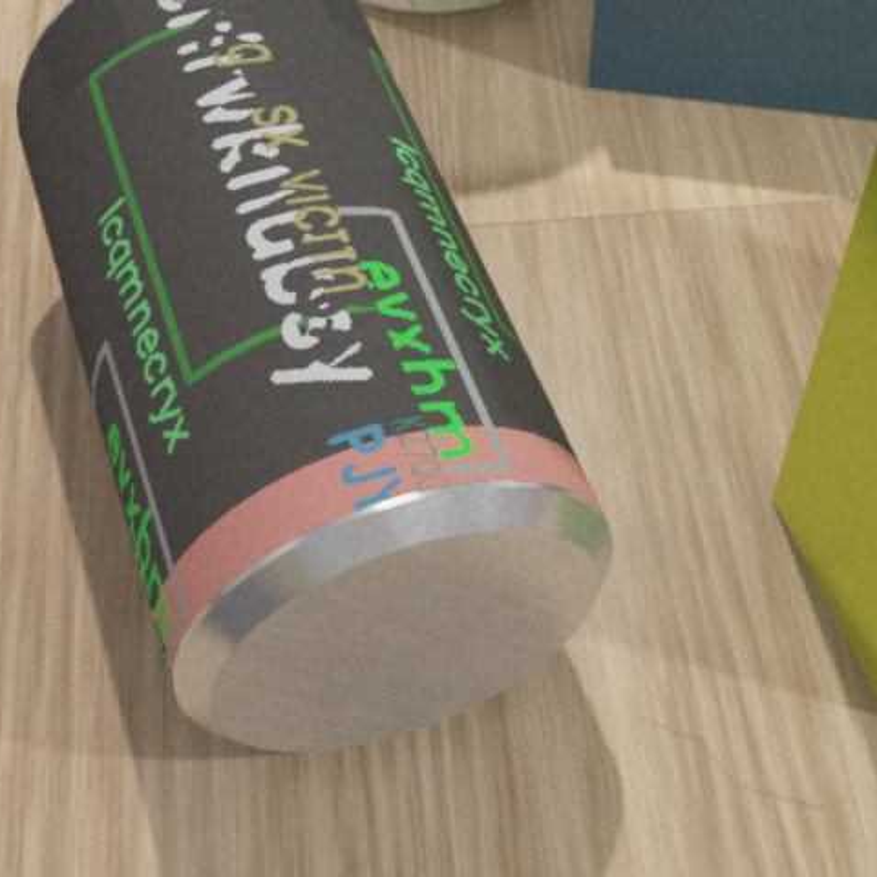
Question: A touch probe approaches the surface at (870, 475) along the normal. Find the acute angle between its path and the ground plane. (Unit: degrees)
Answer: 0

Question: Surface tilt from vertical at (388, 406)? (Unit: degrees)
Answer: 80

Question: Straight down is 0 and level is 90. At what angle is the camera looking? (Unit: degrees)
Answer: 34

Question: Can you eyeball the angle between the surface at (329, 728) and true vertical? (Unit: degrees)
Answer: 0

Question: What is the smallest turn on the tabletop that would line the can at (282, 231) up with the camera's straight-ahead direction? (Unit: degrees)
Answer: 17

